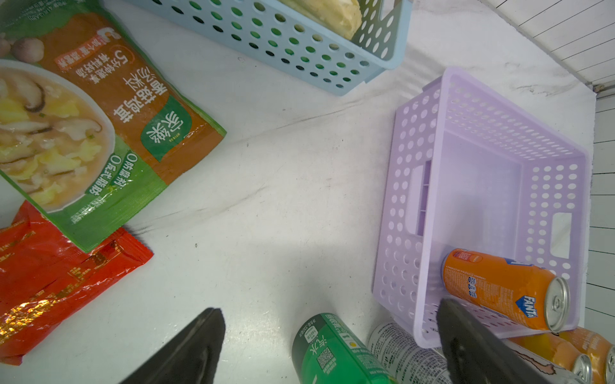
Input: How much must you move, and which ways, to put your fingers on the green soup packet seen at x=83, y=116?
Output: left by 16 centimetres / up by 6 centimetres / forward by 9 centimetres
